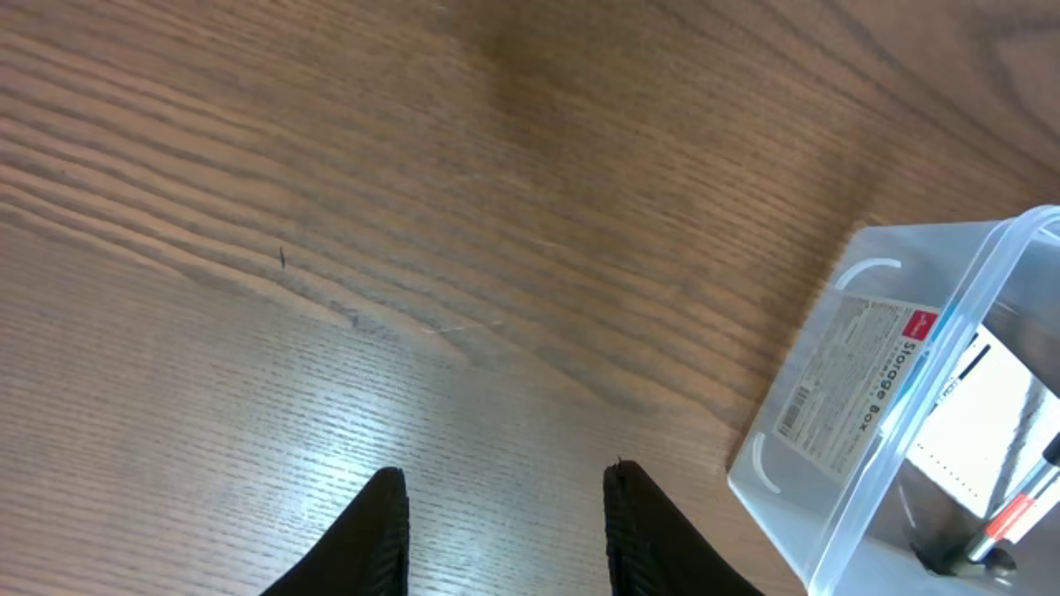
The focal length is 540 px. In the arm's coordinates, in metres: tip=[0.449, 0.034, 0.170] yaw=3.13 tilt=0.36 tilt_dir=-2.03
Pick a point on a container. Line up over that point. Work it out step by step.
Container: at (921, 278)
Going straight down, the gripper lands at: (474, 318)
Error right in the image ~ 0.188 m
Error up in the image ~ 0.027 m
Image right, in the arm's axes = (cos(yaw), sin(yaw)) = (cos(3.13), sin(3.13)) = (-1.000, 0.012)
Image up, in the arm's axes = (-sin(yaw), cos(yaw)) = (-0.012, -1.000)
Move = error right * image right + error up * image up = 0.188 * (-1.000, 0.012) + 0.027 * (-0.012, -1.000) = (-0.188, -0.025) m
Target = tip + move = (0.449, 0.034) + (-0.188, -0.025) = (0.261, 0.009) m
Distance to move = sqrt((-0.188)**2 + (-0.025)**2) = 0.190 m
Already lined up (within 0.02 m)? 0.190 >= 0.02, so no
